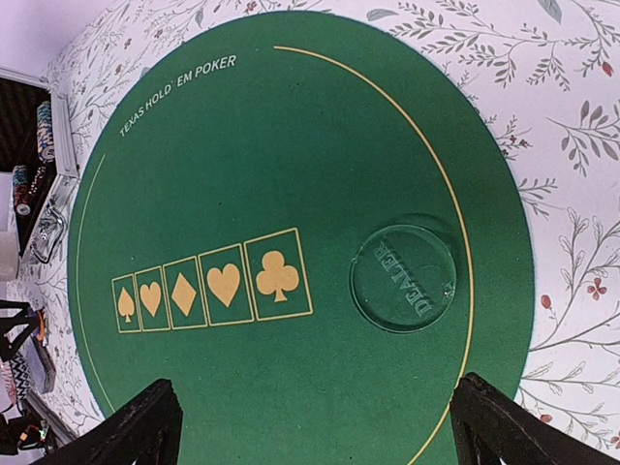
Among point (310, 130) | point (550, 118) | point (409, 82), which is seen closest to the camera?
point (550, 118)

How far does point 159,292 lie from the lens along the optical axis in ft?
0.861

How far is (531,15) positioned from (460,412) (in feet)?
0.756

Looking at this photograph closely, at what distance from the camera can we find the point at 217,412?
0.229m

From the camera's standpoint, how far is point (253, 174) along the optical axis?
22.8cm

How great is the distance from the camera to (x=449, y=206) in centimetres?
17.1

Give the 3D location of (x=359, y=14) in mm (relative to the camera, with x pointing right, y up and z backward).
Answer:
(35, 157, -203)

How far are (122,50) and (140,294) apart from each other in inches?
12.57

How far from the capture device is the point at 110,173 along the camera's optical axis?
1.024ft

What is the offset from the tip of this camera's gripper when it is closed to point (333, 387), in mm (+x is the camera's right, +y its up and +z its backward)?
(13, -45, -98)

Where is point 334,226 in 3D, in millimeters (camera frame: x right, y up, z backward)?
(14, 3, -199)

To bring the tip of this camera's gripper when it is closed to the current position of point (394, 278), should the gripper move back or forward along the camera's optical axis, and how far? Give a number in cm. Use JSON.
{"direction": "forward", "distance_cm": 8.3}

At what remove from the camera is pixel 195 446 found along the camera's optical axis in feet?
0.783

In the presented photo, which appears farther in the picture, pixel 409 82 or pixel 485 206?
pixel 409 82

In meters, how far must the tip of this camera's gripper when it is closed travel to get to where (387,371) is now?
0.100

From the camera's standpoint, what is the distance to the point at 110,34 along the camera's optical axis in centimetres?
37.2

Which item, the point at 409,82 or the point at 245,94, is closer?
the point at 409,82

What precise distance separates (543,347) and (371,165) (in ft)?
0.481

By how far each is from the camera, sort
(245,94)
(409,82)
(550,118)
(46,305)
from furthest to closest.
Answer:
(46,305)
(245,94)
(409,82)
(550,118)

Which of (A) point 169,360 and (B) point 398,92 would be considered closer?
(B) point 398,92

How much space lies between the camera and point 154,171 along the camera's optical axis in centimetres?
27.7

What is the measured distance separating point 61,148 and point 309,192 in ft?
1.235

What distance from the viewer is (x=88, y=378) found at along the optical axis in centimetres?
32.2

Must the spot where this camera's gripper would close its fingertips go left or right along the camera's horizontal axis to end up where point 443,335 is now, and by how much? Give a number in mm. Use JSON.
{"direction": "right", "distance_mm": 72}

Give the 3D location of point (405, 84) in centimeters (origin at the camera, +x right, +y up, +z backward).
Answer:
(5.8, 9.0, -18.6)

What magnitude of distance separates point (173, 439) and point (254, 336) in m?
0.130

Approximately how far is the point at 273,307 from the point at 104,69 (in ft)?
1.345
